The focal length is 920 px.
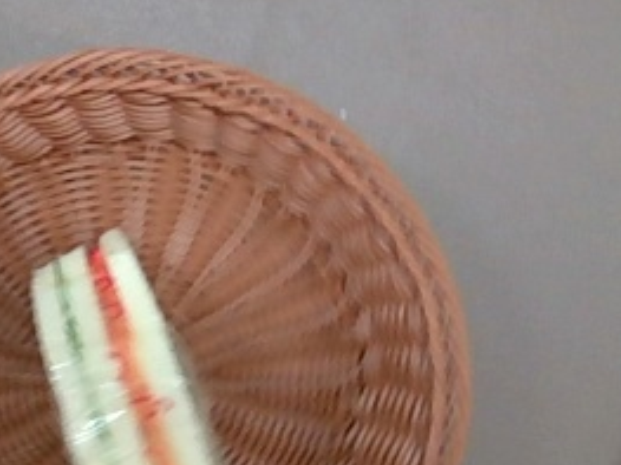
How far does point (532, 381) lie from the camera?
46.8 cm

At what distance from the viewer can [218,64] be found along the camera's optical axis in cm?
36.8

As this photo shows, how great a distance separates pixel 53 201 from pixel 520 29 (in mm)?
228

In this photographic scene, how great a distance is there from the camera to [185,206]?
0.414m

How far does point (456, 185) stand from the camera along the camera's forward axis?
0.450 metres

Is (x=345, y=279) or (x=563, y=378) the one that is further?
(x=563, y=378)

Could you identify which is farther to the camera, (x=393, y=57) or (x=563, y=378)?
(x=563, y=378)

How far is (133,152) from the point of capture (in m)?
0.410

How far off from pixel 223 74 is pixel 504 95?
0.480ft

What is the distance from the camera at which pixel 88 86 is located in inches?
14.13

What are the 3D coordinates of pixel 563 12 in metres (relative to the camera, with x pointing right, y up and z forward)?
(0.112, 0.100, 0.449)

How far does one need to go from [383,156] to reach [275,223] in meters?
0.061

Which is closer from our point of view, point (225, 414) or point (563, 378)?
point (225, 414)

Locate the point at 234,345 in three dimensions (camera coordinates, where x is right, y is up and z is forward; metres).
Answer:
(-0.036, -0.052, 0.423)

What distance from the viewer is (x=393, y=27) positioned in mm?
436

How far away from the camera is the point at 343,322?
433 mm

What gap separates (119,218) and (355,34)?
0.450 ft

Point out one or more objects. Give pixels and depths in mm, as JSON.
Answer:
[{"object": "sandwich", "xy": [133, 428], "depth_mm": 337}]
